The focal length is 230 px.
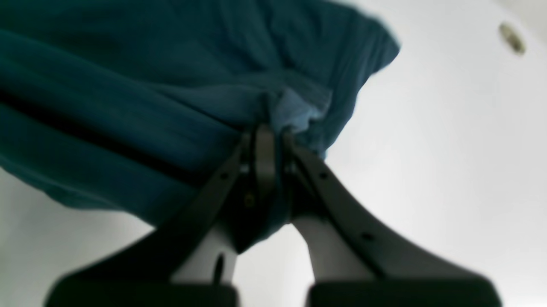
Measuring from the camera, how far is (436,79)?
358 millimetres

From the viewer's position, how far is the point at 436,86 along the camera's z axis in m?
0.355

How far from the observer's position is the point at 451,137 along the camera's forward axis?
0.342 m

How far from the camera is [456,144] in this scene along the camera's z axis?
34.1 cm

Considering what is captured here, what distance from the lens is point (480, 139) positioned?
0.355m

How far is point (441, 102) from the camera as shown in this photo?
13.84 inches

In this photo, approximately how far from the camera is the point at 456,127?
1.141ft
